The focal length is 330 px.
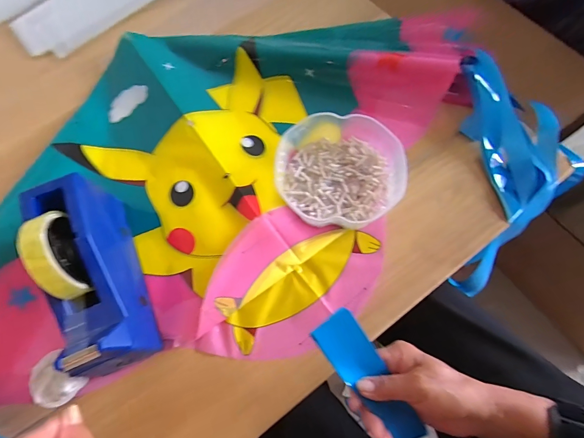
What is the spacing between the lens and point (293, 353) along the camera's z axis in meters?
0.367

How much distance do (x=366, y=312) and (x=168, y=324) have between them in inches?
9.00

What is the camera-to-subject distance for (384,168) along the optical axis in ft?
1.423

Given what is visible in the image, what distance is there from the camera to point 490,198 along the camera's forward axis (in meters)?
0.422

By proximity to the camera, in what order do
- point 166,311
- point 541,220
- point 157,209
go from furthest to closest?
1. point 541,220
2. point 157,209
3. point 166,311

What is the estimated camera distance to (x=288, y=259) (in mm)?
388

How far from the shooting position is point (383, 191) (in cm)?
41.8

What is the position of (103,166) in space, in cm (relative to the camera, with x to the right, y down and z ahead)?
(-26.4, -7.4, 45.7)

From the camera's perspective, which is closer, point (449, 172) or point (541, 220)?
point (449, 172)

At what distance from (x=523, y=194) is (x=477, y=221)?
0.211 ft

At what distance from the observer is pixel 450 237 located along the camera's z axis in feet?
1.345

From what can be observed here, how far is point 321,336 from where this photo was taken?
0.308 m

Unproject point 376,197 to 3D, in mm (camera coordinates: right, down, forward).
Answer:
(107, -28, 416)

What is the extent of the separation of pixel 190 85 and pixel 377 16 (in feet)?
1.082

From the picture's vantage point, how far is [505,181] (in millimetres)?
416

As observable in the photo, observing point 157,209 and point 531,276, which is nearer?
point 157,209

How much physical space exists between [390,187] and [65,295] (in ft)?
1.224

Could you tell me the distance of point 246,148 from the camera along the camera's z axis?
0.457m

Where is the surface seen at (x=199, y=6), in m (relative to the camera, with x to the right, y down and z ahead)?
(-0.163, -0.373, 0.576)

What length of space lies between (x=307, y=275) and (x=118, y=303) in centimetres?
20.5

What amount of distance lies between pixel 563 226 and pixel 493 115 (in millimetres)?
383

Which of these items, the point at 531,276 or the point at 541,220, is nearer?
the point at 541,220

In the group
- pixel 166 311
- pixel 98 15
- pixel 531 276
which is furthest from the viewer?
pixel 531 276
